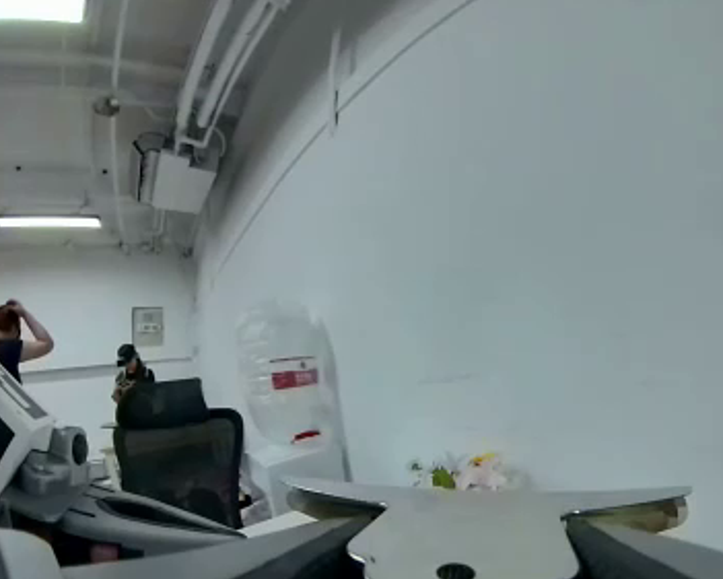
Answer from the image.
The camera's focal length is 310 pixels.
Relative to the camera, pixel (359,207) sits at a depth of 1099 mm.
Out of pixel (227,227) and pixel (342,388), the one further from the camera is pixel (227,227).
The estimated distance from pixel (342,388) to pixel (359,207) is 620 mm.
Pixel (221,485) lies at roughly 1004 mm from the camera.
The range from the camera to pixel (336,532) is 69 mm.
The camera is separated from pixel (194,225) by 4381 mm.
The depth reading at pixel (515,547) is 53 mm.
